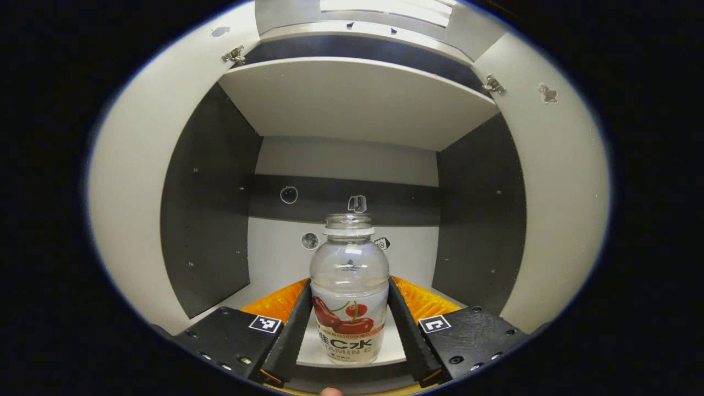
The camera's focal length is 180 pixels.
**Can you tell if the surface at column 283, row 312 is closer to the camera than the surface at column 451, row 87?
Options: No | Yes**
Yes

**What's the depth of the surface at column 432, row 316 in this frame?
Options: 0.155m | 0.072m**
0.072m

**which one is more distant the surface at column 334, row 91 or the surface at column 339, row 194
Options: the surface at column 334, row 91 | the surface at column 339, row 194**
the surface at column 339, row 194

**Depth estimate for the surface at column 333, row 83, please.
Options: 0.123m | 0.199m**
0.199m

